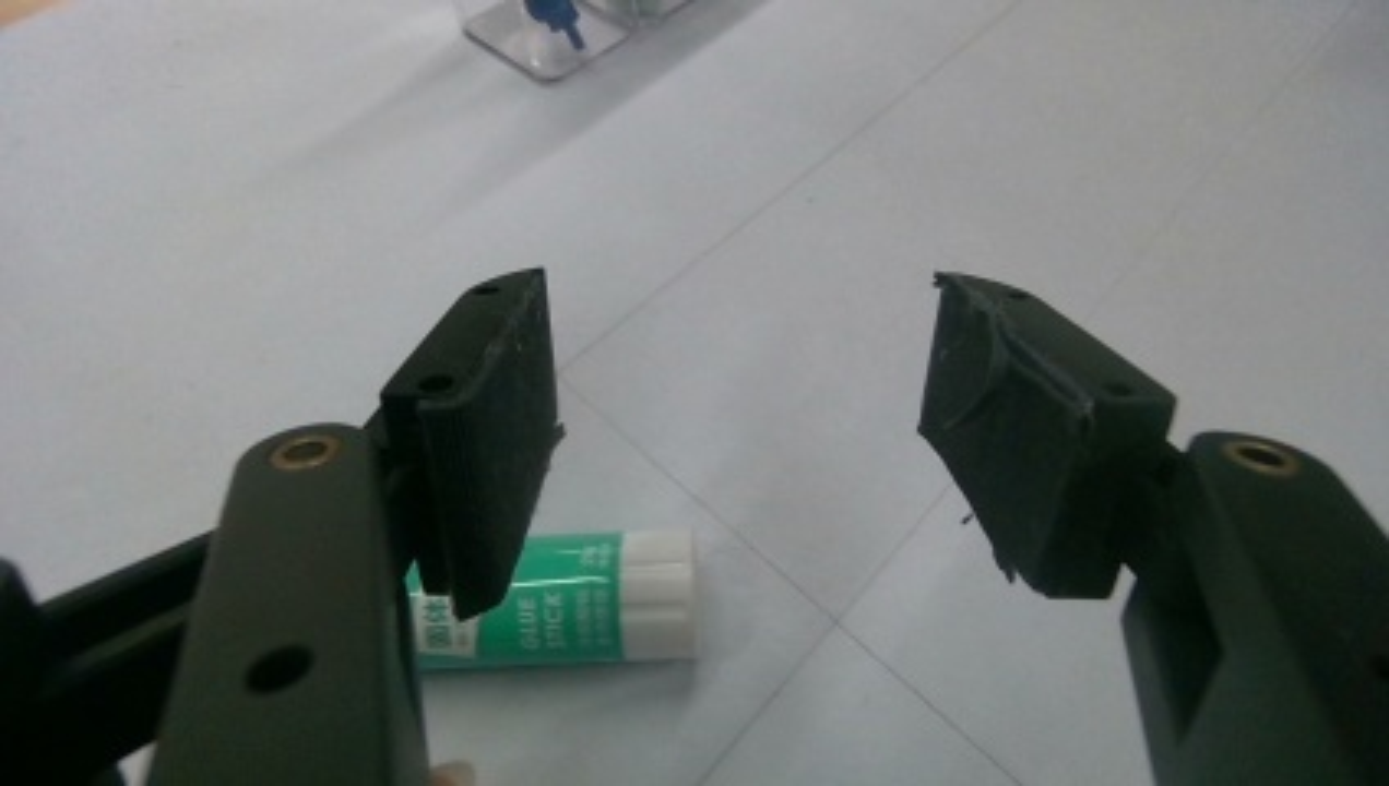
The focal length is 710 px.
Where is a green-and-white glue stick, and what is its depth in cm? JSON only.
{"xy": [594, 607], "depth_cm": 13.1}
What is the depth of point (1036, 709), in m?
0.139
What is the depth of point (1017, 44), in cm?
25.4
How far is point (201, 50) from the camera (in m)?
0.276
